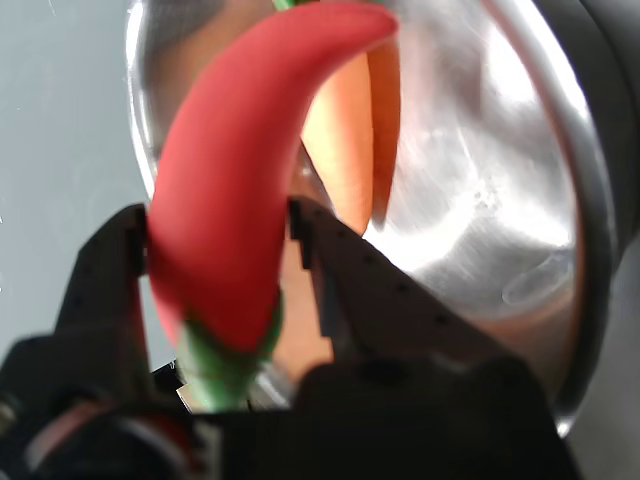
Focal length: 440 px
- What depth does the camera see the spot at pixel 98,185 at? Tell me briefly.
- Maybe 0.394m.
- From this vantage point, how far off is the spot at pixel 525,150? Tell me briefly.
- It's roughly 0.152m from the lens.
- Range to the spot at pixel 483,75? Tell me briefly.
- 0.151m, roughly.
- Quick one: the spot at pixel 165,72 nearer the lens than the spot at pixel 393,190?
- Yes
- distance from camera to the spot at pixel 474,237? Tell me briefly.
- I'd say 0.191m.
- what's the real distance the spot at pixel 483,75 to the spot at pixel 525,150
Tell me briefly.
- I get 0.034m.
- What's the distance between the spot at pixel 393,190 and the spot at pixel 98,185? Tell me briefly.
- Best guess: 0.315m.
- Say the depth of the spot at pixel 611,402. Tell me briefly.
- That's 0.156m.
